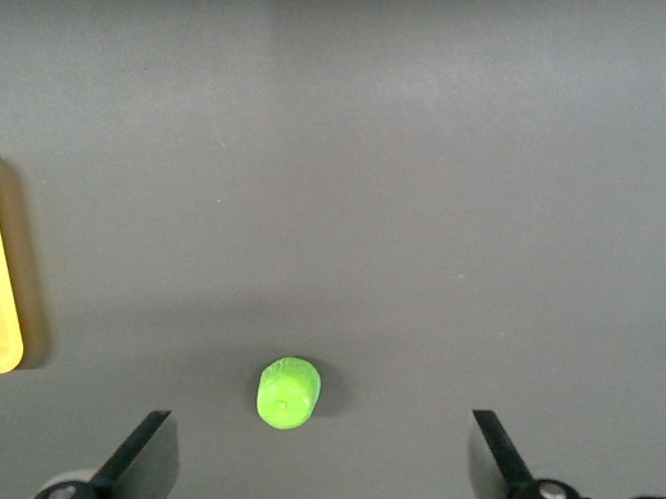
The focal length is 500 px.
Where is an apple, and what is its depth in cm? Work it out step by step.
Pixel: (289, 393)
Endpoints: (281, 430), (295, 357)
Apparent size = sqrt((295 - 281)**2 + (430 - 357)**2) = 74 px
Physical size ~ 8.5 cm
Depth = focal length * physical size / apparent size = 500 * 8.5 / 74 = 57.4 cm
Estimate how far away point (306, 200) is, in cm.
56.9
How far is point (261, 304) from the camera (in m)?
0.597
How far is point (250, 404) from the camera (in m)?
0.624
